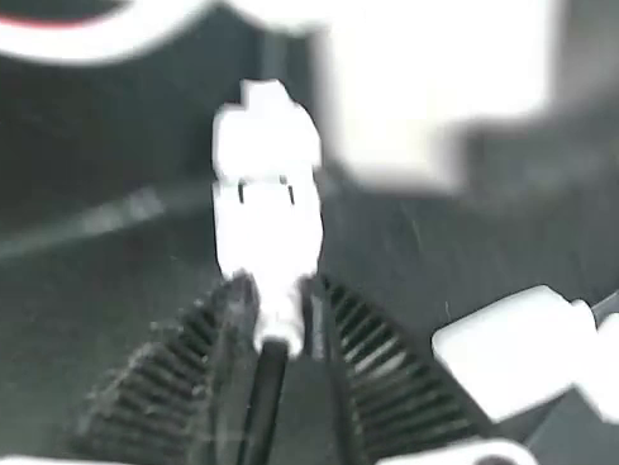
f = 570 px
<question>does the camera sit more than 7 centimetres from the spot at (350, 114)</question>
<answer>Yes.</answer>
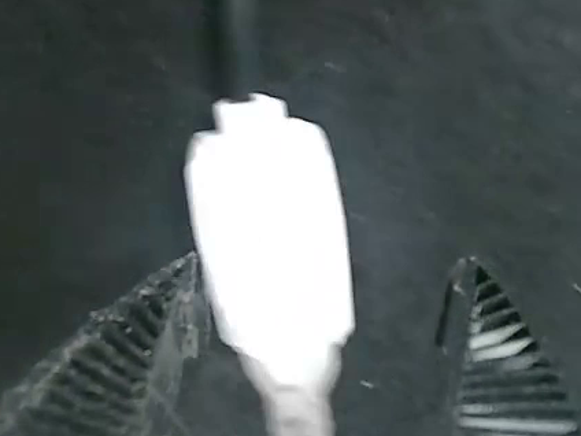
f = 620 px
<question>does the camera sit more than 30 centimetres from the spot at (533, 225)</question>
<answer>No.</answer>
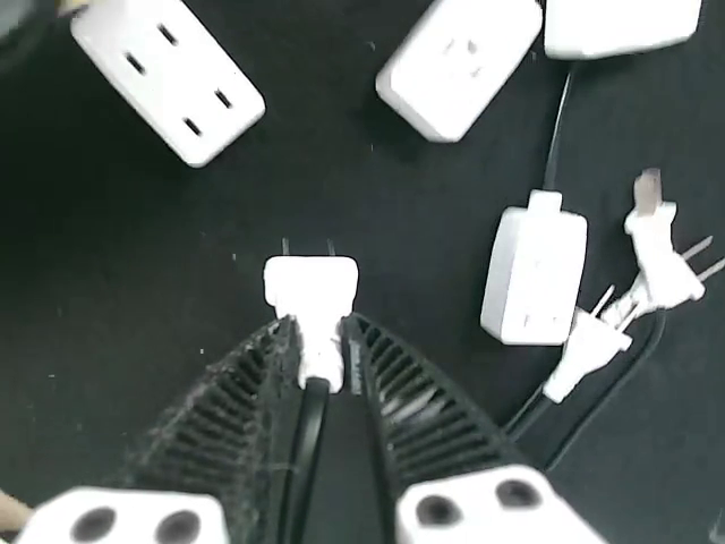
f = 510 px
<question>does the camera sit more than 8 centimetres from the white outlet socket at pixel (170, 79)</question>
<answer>Yes.</answer>
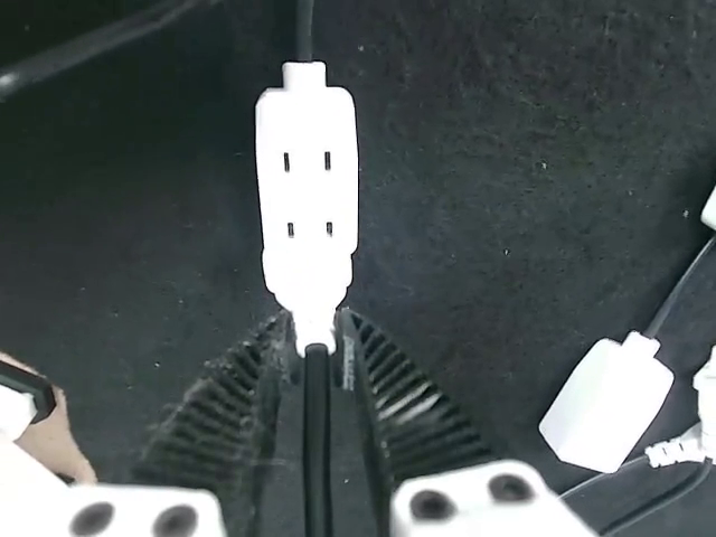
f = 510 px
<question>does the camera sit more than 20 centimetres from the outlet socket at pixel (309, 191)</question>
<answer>No.</answer>
